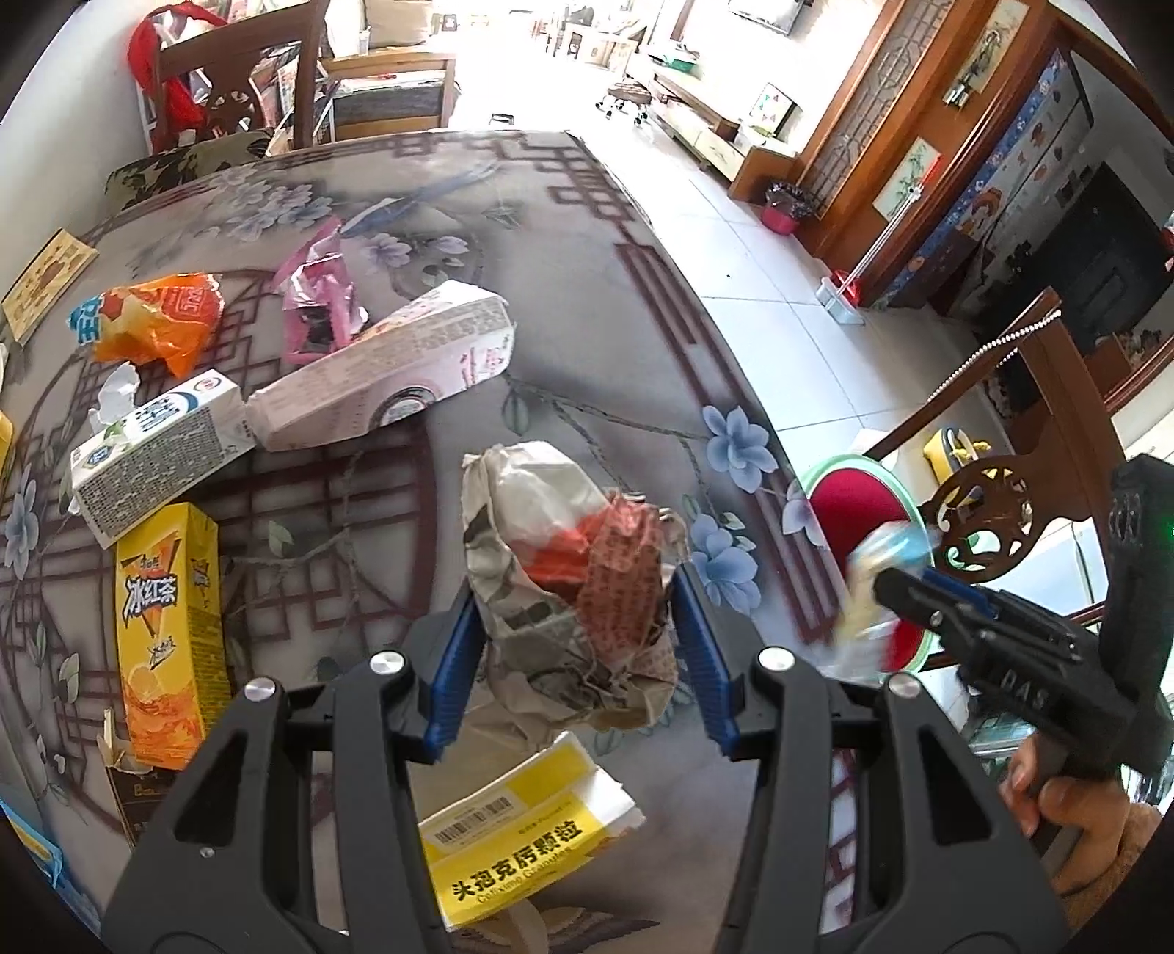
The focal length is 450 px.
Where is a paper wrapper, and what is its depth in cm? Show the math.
Pixel: (569, 568)
Edges: (478, 599), (667, 580)
Span in the image = sqrt((667 - 478)^2 + (599 - 580)^2) = 190 px
Physical span ≈ 4.3 cm
Distance from the camera = focal length * physical span / span in the image = 450 * 4.3 / 190 = 10.2 cm
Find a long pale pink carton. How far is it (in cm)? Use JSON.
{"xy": [450, 339], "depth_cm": 22.5}
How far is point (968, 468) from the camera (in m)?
0.452
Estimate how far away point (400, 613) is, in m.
0.199
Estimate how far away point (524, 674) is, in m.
0.096
